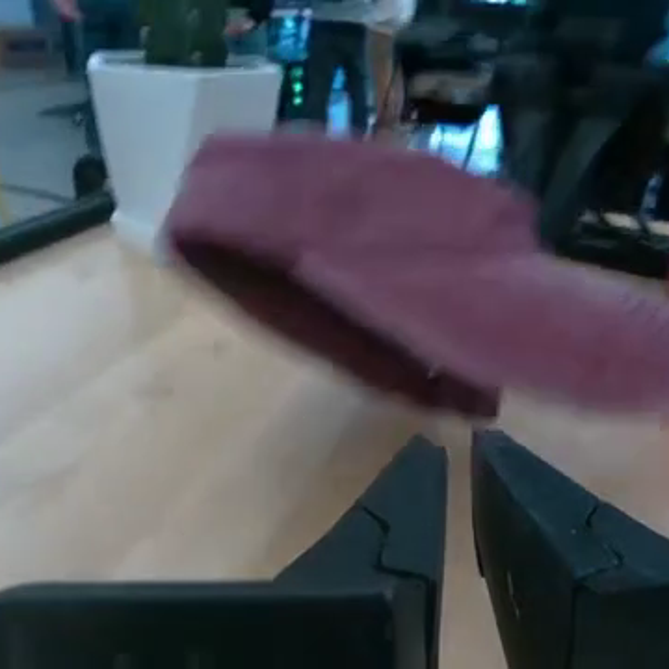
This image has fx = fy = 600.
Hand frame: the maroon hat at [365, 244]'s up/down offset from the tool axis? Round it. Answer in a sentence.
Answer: I'd say 2 centimeters up.
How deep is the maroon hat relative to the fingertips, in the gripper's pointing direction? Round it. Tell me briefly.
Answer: 8 centimeters in the pointing direction.
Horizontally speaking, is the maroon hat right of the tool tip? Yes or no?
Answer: no
